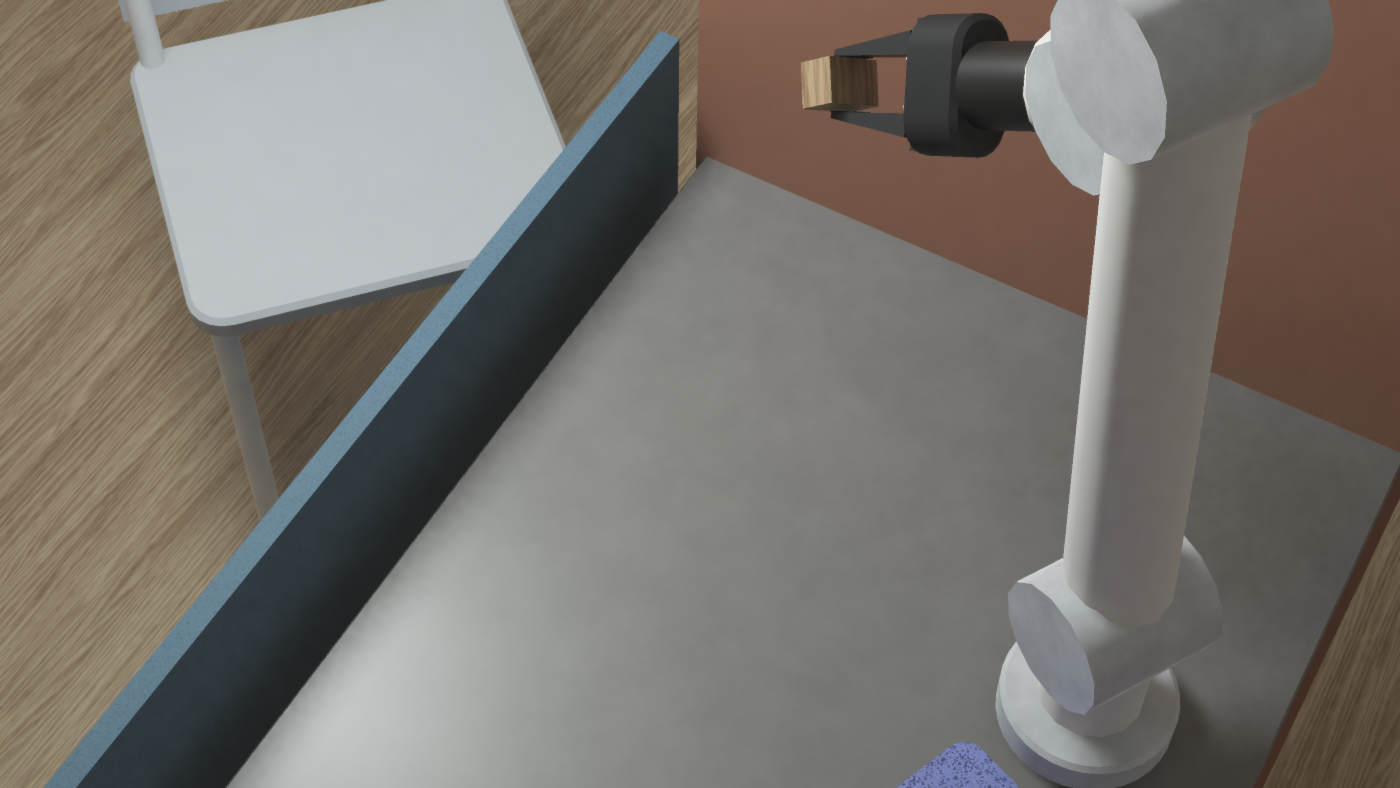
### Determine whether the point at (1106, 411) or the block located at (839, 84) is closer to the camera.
The point at (1106, 411).

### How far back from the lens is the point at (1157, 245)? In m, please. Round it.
1.3 m.

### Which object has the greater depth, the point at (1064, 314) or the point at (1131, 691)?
The point at (1064, 314).

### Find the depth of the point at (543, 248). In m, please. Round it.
2.0 m.

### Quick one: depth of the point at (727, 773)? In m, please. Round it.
1.7 m.

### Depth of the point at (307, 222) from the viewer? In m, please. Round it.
2.4 m.

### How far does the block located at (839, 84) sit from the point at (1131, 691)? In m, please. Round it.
0.5 m.

